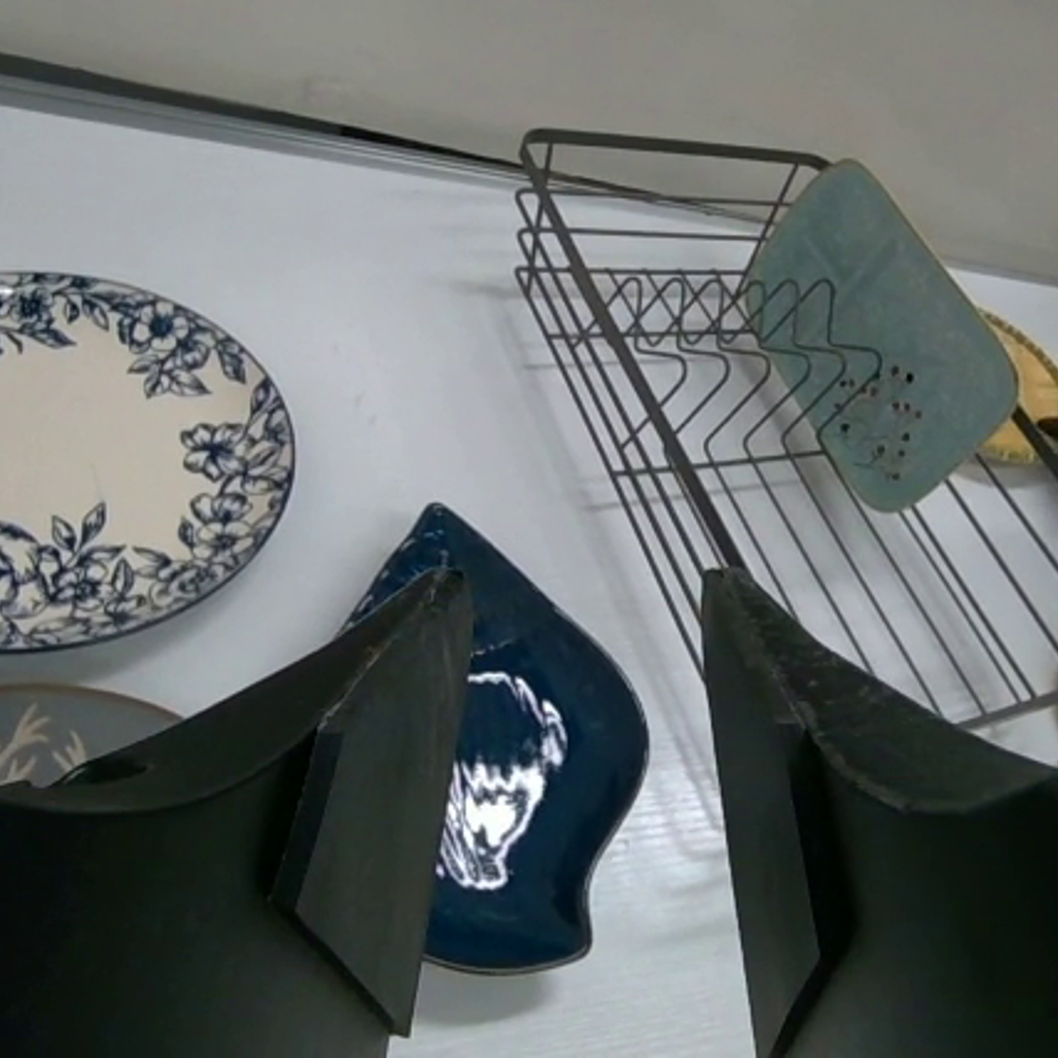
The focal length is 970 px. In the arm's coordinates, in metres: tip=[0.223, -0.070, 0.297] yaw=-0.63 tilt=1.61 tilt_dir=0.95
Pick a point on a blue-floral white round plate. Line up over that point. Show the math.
Blue-floral white round plate: pixel (58, 452)
Where the gripper would land: (331, 1012)
Offset right in the picture: about -0.169 m
Offset up in the picture: about 0.220 m
Picture right, in the arm's axes = (cos(yaw), sin(yaw)) = (cos(-0.63), sin(-0.63)) = (0.808, -0.589)
Picture up, in the arm's axes = (-sin(yaw), cos(yaw)) = (0.589, 0.808)
Move = offset right * picture right + offset up * picture up = -0.169 * (0.808, -0.589) + 0.220 * (0.589, 0.808) = (-0.007, 0.277) m
New position = tip + move = (0.223, -0.070) + (-0.007, 0.277) = (0.216, 0.207) m
Distance to move = sqrt((-0.007)^2 + 0.277^2) = 0.277 m
Lined up before the move (within 0.02 m)? 0.277 >= 0.02, so no
